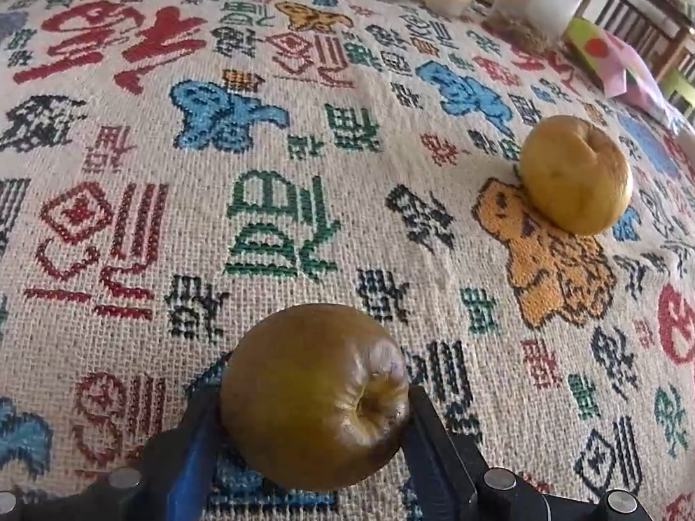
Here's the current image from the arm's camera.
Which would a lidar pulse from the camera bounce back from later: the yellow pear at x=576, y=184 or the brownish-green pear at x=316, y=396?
the yellow pear

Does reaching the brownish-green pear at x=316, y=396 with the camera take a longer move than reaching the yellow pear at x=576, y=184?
no

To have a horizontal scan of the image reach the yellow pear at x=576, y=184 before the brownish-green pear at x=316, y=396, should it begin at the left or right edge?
right

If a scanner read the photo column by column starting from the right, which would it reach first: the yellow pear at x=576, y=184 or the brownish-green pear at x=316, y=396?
the yellow pear

